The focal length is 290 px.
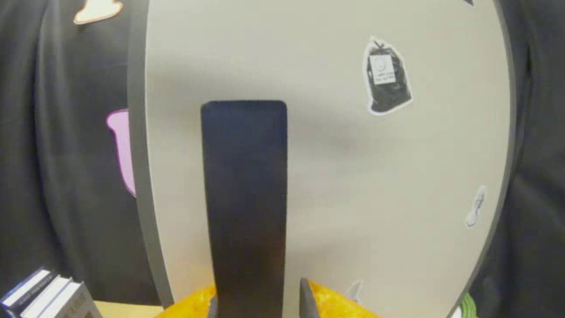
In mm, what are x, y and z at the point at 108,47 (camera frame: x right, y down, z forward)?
(-430, -331, 571)

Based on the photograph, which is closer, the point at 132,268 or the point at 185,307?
the point at 185,307

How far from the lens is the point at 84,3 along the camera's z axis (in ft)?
1.788

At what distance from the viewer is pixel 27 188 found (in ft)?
1.764

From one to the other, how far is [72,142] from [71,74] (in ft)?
0.687

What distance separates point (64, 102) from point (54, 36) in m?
0.250

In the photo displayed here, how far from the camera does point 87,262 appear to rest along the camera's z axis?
0.625 m

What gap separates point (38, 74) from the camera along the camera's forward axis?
541mm

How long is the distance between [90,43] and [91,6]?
0.483 feet

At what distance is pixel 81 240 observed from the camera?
0.617 metres

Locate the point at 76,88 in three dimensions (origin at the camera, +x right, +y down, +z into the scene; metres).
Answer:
(-0.524, -0.217, 0.574)

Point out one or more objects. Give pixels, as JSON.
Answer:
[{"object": "dark bag", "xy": [387, 77]}]

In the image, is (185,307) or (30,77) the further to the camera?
(30,77)

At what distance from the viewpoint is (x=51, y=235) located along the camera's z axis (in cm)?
59.5

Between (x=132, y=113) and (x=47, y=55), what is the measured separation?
2.566 ft

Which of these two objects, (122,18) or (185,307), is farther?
(122,18)

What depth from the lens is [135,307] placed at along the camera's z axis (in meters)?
0.593

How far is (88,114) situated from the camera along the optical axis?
58.8cm
